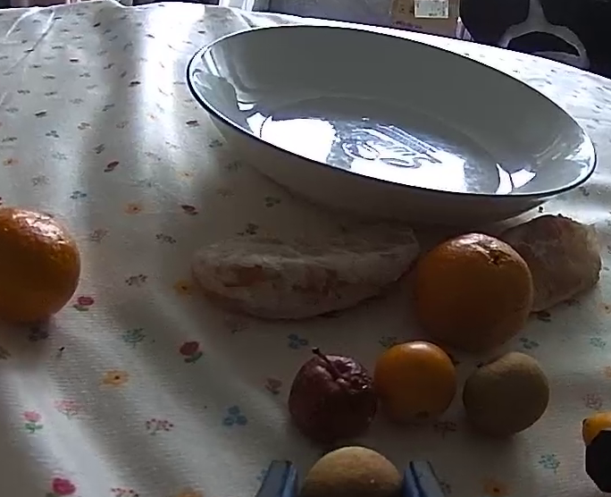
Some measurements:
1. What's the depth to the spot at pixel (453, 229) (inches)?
11.0 inches.
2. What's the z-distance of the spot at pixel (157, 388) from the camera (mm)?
195 millimetres.
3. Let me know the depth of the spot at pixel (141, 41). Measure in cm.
41.8 centimetres.
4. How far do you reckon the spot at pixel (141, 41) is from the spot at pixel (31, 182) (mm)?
177 millimetres.
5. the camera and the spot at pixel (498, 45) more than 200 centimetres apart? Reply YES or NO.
NO.
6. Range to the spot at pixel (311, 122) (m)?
0.352 metres.
